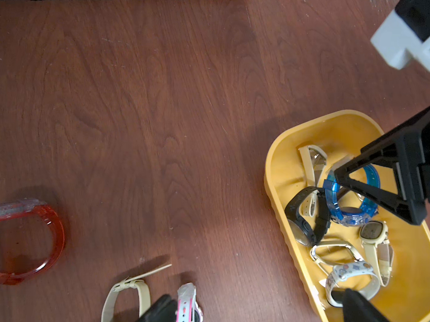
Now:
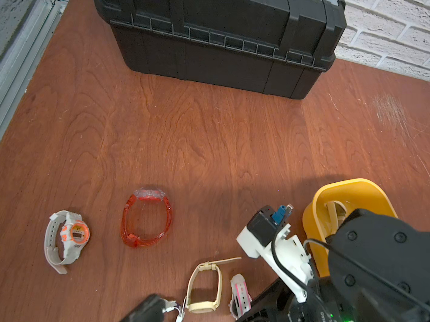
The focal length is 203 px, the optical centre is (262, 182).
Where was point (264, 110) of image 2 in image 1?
[184, 29]
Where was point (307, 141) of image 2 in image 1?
[259, 66]
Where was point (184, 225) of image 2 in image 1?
[87, 235]
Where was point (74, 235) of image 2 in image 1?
out of view
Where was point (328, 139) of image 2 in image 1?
[292, 56]
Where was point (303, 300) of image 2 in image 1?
moved
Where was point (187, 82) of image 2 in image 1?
[45, 5]
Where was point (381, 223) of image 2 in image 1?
moved
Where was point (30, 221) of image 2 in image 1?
out of view
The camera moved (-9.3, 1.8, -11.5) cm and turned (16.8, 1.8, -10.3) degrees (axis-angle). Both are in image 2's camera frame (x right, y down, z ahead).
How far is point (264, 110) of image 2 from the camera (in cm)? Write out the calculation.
In image 1: (184, 29)
Lens distortion: small, but non-square pixels can throw off triangulation
Depth ≈ 44.9 cm
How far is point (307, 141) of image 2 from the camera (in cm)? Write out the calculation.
In image 1: (259, 66)
Lens distortion: small, but non-square pixels can throw off triangulation
Depth ≈ 45.0 cm
